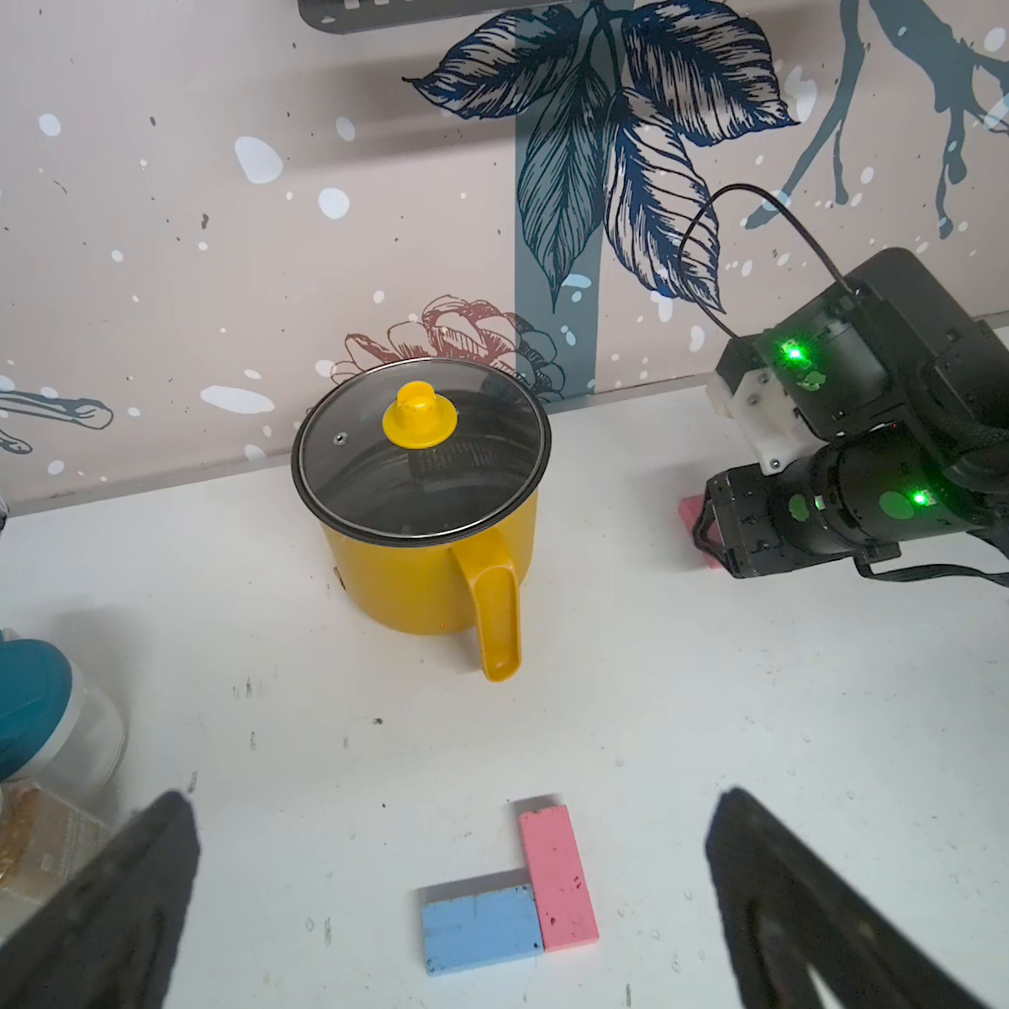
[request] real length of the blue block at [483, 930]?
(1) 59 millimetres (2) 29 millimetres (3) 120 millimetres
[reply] 1
